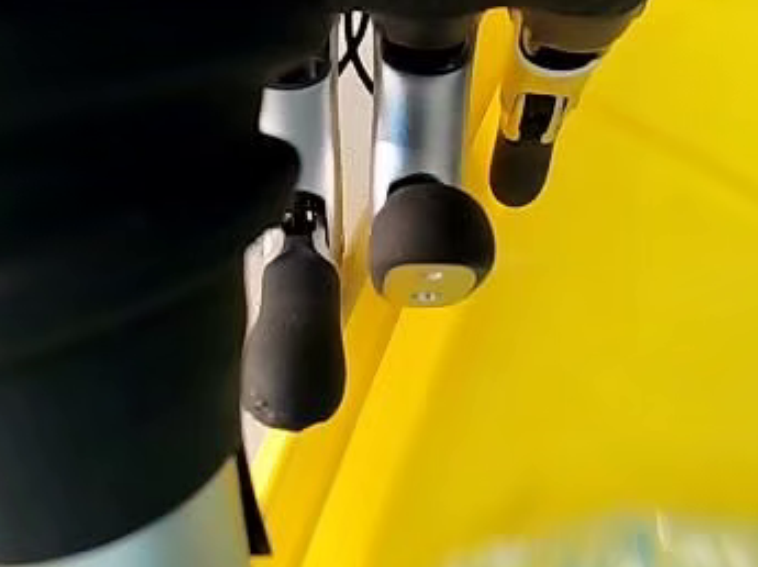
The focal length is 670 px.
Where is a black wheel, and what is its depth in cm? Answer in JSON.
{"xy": [519, 163], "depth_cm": 14.6}
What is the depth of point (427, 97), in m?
0.13
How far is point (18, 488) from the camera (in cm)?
5.8
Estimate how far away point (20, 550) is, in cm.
6.0
